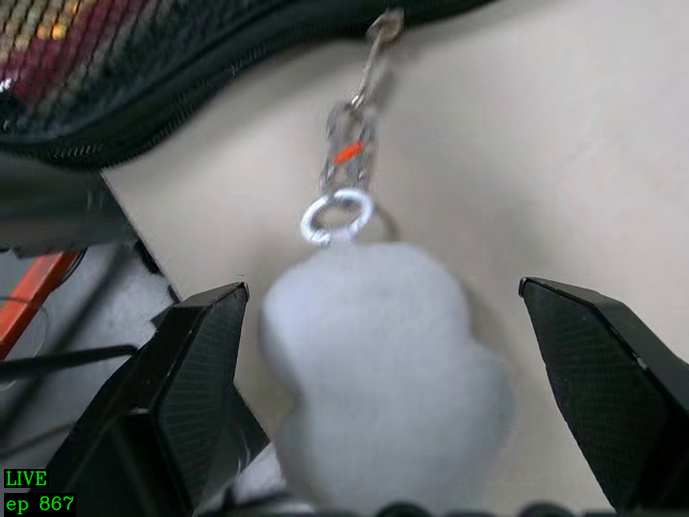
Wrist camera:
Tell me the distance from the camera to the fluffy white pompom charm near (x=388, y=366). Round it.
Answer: 9cm
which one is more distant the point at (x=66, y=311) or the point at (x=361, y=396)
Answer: The point at (x=66, y=311)
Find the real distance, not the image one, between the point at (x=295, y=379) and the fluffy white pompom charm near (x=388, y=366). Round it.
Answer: 2cm
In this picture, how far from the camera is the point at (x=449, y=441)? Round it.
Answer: 9cm
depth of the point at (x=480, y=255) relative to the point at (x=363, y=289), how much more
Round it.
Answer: 4cm
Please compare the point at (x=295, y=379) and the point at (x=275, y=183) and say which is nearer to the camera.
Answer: The point at (x=295, y=379)
